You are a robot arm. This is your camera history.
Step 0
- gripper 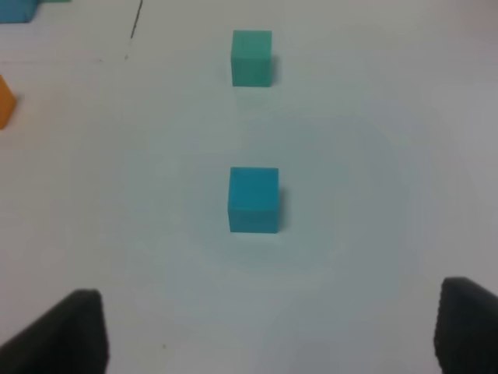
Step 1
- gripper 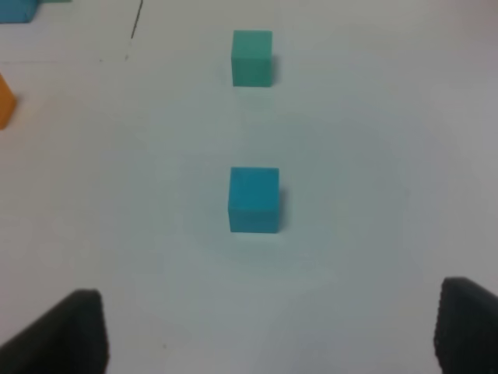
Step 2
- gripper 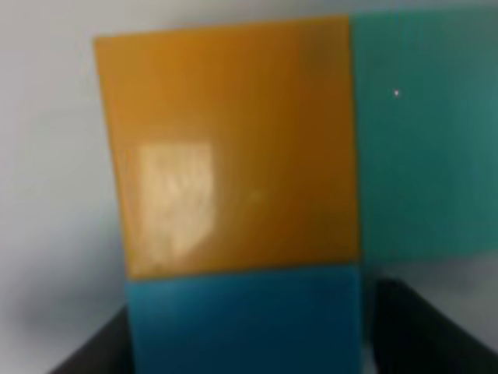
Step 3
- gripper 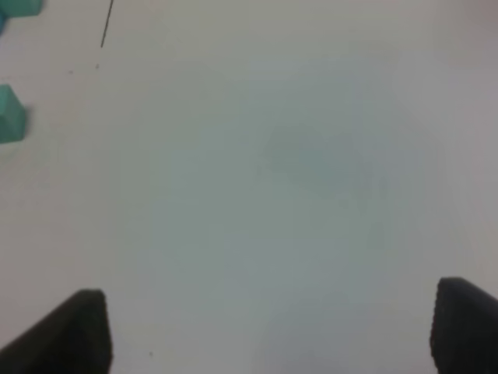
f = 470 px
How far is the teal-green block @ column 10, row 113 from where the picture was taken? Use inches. 18.1 inches
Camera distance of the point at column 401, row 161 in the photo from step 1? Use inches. 17.7 inches
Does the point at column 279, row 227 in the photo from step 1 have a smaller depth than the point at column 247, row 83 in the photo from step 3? Yes
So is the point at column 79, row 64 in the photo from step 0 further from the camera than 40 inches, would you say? No
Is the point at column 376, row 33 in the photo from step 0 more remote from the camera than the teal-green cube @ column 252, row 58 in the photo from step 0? Yes
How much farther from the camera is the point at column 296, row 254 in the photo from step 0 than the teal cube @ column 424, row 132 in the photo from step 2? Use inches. 11.8 inches
